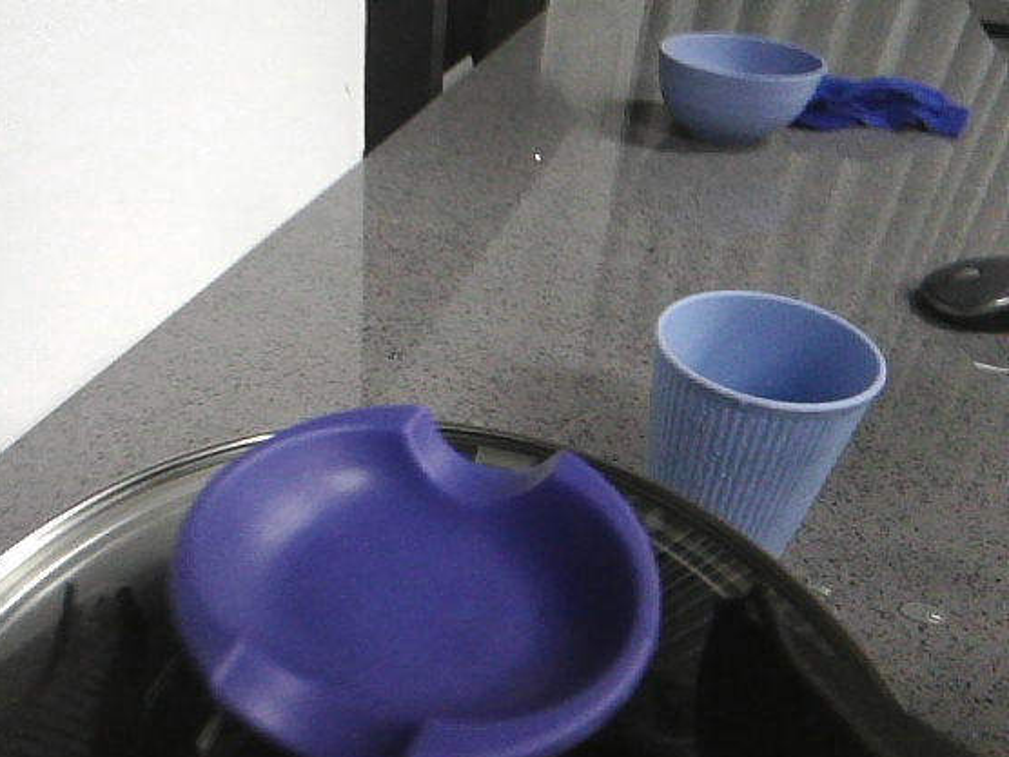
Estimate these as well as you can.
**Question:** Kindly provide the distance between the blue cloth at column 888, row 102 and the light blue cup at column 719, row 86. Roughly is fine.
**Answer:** about 240 mm

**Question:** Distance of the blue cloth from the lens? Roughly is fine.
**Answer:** about 902 mm

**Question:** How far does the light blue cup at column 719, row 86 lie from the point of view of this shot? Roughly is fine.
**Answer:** about 781 mm

